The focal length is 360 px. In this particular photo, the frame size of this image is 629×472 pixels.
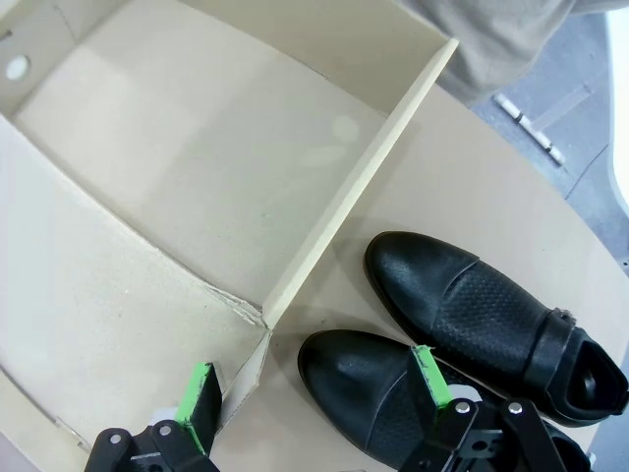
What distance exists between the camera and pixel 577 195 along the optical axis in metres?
1.111

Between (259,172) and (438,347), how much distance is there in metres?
0.165

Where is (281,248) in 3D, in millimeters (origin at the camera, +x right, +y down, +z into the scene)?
(-16, 0, 237)

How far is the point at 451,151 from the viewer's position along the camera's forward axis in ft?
0.866

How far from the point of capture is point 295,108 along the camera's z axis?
25.1cm

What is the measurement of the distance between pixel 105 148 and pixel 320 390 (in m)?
0.230

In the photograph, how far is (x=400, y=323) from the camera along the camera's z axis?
0.740 feet

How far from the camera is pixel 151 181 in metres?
0.237

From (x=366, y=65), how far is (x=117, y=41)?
0.213 meters

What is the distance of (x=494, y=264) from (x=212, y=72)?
0.263m

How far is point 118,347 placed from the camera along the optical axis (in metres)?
0.205

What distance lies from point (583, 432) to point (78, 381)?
0.411 meters

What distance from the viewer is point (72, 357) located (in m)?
0.201

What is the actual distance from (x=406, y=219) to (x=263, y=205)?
10.3 cm

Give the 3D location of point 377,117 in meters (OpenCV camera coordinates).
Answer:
(0.054, -0.097, 0.252)

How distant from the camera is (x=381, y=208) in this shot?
25.7cm

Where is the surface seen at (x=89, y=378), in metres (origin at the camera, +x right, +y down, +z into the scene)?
(-0.144, 0.087, 0.200)

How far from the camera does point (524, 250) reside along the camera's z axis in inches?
9.85
